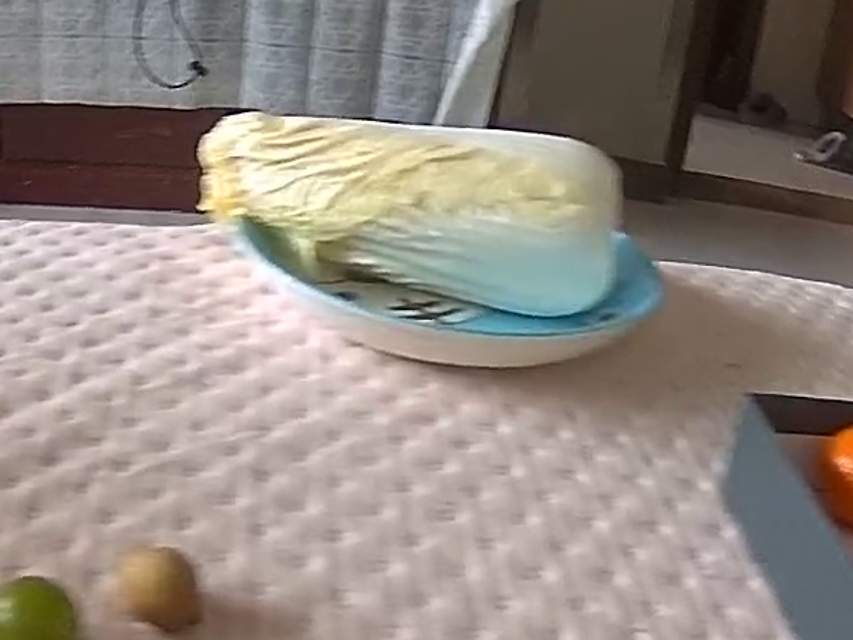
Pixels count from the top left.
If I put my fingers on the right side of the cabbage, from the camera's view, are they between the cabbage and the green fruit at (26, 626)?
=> no
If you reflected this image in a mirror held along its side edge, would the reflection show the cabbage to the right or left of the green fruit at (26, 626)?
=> left
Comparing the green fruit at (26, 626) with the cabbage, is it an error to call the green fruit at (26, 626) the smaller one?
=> no
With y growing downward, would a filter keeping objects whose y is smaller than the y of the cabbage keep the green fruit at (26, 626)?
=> no
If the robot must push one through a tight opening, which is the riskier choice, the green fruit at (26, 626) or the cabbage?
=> the cabbage
